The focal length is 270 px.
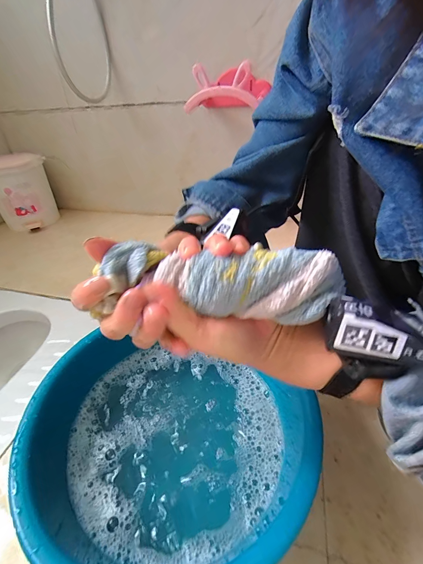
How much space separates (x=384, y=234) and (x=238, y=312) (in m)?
0.15

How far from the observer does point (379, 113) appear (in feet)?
0.61

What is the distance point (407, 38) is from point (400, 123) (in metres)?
0.05

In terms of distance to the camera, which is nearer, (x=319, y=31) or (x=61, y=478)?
(x=319, y=31)

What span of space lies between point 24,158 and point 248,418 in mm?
1216

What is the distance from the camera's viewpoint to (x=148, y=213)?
3.836 ft

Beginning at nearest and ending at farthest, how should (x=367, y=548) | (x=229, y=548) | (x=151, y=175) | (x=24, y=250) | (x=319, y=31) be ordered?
(x=319, y=31)
(x=229, y=548)
(x=367, y=548)
(x=24, y=250)
(x=151, y=175)

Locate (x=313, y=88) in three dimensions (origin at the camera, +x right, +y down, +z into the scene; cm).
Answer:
(8.7, -16.6, 23.2)

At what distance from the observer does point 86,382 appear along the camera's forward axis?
1.325 feet

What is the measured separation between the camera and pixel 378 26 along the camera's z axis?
170mm

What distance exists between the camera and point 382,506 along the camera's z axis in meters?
0.34

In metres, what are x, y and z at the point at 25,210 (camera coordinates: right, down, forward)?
(-0.738, -0.281, 1.028)

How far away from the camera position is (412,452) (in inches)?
7.19

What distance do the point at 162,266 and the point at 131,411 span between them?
0.967ft

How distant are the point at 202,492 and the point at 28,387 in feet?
1.31

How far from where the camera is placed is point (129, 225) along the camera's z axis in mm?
1063

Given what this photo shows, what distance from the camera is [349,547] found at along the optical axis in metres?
0.31

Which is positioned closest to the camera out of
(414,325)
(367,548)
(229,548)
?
(414,325)

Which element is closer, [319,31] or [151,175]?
[319,31]

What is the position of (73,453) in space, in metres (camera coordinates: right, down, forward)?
(-0.181, 0.223, 0.344)

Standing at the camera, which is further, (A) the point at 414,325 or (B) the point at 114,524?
(B) the point at 114,524

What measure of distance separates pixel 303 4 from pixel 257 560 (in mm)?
459

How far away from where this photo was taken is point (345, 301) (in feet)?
0.58
